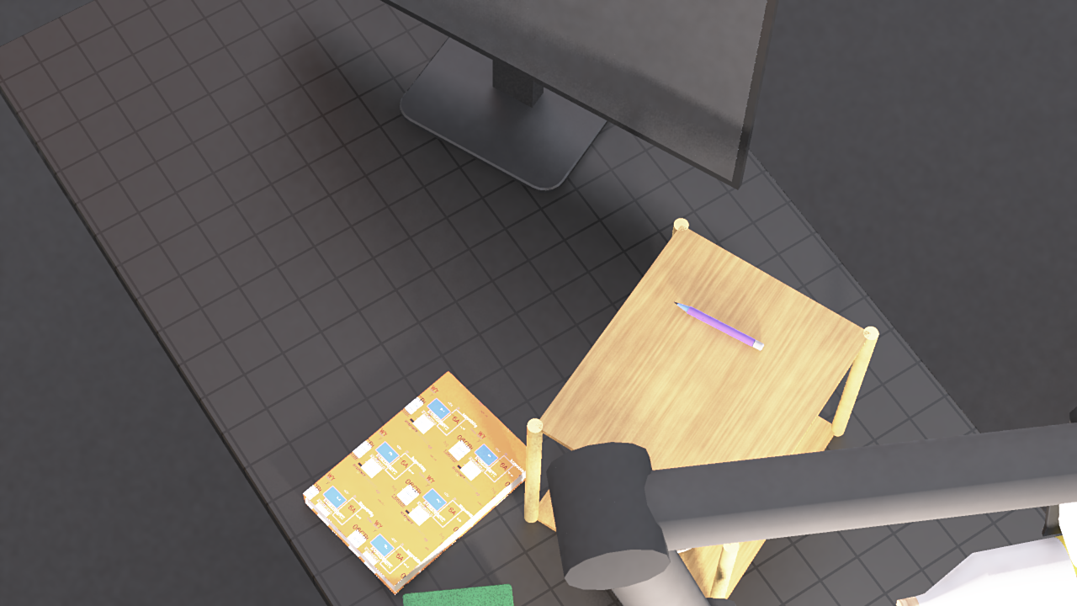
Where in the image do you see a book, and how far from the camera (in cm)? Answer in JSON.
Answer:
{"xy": [420, 481], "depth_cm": 226.3}

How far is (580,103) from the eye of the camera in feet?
7.918

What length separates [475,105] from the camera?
2502 mm

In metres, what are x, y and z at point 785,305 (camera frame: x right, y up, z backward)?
(0.246, -0.003, -2.135)

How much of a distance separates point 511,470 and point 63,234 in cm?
145.2

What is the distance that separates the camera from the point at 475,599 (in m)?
2.190

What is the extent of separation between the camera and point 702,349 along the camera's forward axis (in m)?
2.111

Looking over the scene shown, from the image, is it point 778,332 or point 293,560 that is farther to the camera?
point 293,560

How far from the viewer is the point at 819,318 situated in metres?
2.129

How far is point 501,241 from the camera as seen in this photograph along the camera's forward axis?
2430mm

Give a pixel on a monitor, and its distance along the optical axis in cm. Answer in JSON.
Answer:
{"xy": [591, 76], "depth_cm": 235.3}

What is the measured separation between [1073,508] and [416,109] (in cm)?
100.3

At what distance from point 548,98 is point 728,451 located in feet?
2.012

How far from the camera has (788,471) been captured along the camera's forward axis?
165.5 centimetres

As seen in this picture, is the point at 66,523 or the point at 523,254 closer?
the point at 523,254

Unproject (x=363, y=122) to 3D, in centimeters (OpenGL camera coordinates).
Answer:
(-20.4, 21.1, -250.0)

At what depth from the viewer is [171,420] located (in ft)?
10.938

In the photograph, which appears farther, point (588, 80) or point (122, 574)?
point (122, 574)

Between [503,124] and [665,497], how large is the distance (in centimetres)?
93.7
